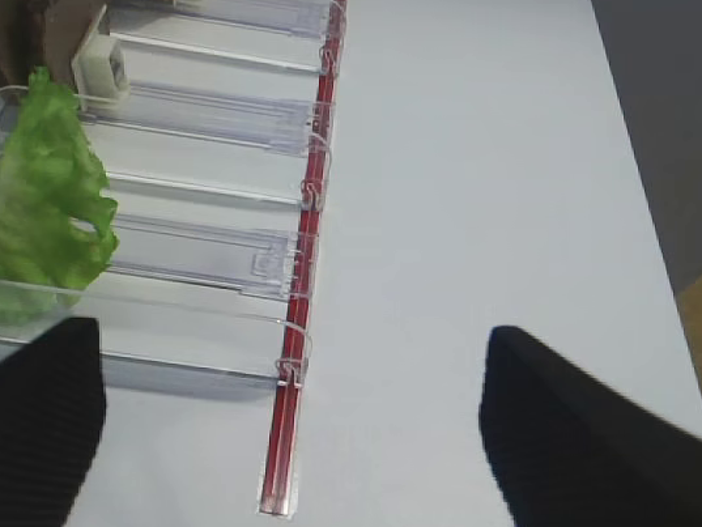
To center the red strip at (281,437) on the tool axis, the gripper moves 0.8 cm left and 12.4 cm down.
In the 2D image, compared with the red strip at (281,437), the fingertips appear higher.
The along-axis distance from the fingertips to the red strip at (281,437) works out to 12.3 cm.
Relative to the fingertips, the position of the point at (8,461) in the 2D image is lower.
